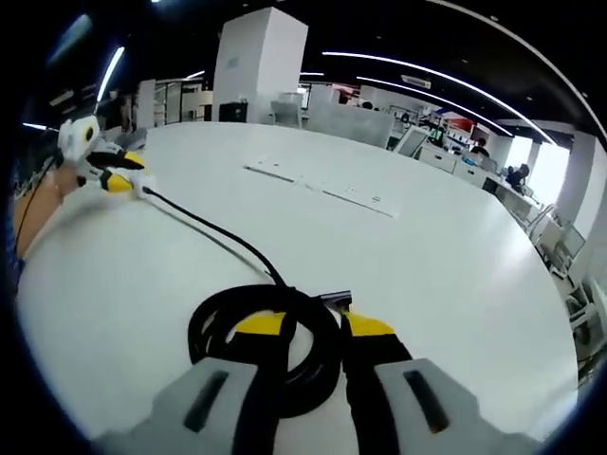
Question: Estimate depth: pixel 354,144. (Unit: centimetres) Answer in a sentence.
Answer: In this image, the depth of pixel 354,144 is roughly 74.8 centimetres.

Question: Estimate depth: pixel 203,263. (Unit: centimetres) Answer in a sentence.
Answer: In this image, the depth of pixel 203,263 is roughly 16.2 centimetres.

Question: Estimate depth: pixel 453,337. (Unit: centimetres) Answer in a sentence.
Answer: In this image, the depth of pixel 453,337 is roughly 12.4 centimetres.

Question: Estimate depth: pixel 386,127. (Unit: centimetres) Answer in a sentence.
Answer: In this image, the depth of pixel 386,127 is roughly 81.2 centimetres.

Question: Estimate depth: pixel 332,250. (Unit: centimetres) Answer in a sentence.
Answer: In this image, the depth of pixel 332,250 is roughly 20.5 centimetres.

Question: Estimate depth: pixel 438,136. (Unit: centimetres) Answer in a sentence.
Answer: In this image, the depth of pixel 438,136 is roughly 391.5 centimetres.

